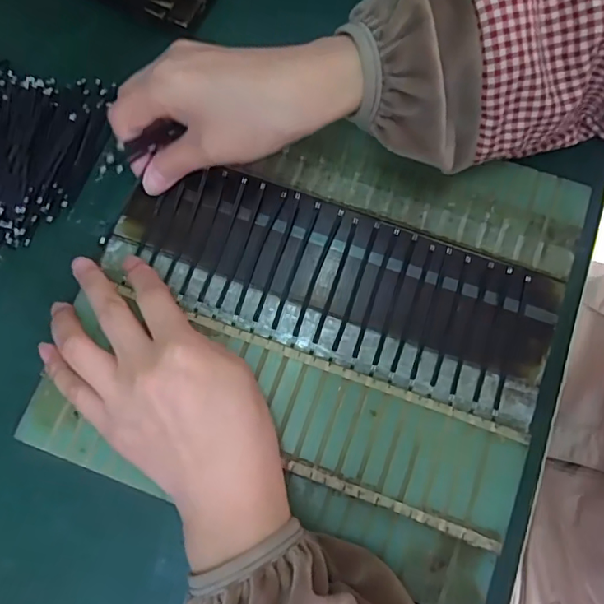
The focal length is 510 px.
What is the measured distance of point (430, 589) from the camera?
0.874 ft

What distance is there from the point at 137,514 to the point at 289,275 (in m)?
0.159

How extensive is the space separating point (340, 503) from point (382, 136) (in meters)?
0.203

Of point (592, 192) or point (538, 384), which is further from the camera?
point (592, 192)

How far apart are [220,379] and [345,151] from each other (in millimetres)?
168

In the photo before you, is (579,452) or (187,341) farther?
(579,452)

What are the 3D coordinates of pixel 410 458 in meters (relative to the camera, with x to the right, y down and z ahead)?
(0.059, 0.085, 0.278)

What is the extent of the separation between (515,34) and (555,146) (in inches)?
3.58

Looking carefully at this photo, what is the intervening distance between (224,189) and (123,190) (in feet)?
0.216

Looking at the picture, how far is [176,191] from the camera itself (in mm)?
321

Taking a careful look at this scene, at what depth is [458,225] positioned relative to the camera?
0.315 metres

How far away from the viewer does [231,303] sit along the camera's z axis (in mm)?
305

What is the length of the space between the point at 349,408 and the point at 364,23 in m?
0.207

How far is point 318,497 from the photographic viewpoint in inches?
11.05

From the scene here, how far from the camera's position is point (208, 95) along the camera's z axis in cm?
25.9

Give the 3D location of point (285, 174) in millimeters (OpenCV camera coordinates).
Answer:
(-11, -81, 323)

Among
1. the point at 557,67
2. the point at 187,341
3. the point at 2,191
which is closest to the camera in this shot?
the point at 187,341

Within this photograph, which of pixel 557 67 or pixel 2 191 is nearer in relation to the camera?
pixel 557 67

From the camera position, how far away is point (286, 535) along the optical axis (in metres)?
0.231

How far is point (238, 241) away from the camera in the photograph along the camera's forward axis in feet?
1.032

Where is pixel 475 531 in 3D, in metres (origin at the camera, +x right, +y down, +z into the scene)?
(0.091, 0.121, 0.268)

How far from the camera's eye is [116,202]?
1.067 ft

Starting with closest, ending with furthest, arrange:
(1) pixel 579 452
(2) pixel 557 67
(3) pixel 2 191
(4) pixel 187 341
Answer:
(4) pixel 187 341
(2) pixel 557 67
(3) pixel 2 191
(1) pixel 579 452
